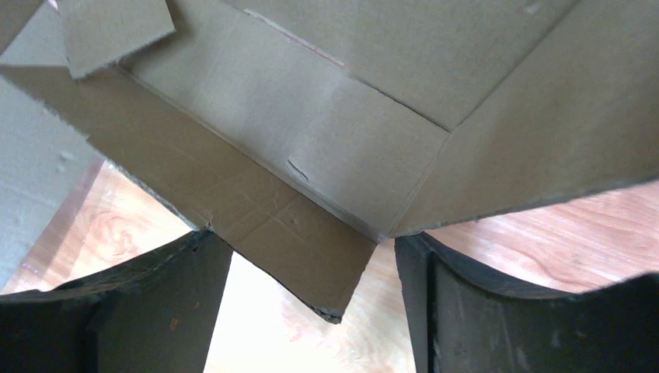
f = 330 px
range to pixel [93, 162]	20.2 cm
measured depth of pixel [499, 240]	15.2 cm
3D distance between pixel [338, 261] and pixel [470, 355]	8.1 cm
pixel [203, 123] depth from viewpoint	18.0 cm
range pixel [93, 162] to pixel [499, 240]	23.0 cm
